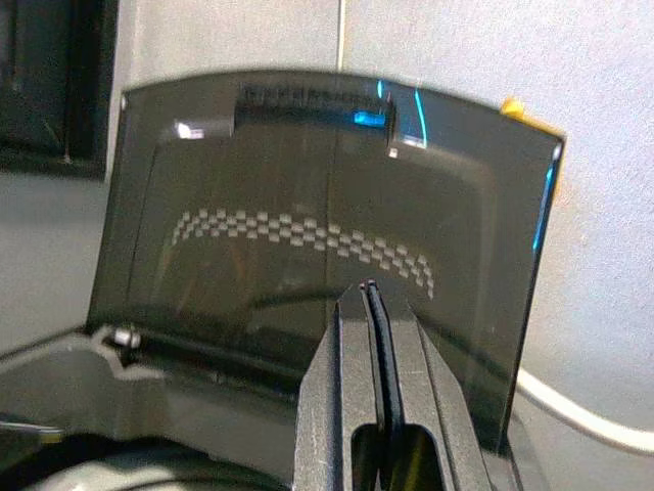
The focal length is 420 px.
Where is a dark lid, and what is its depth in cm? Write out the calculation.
Position in the image: (269, 189)
Edge pixels: (110, 193), (533, 284)
Apparent size = sqrt((533 - 110)**2 + (284 - 193)**2) = 433 px
True size ~ 41.8 cm
Depth = focal length * true size / apparent size = 420 * 41.8 / 433 = 40.5 cm
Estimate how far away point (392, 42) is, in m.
0.523
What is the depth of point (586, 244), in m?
0.472
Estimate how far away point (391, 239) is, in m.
0.363
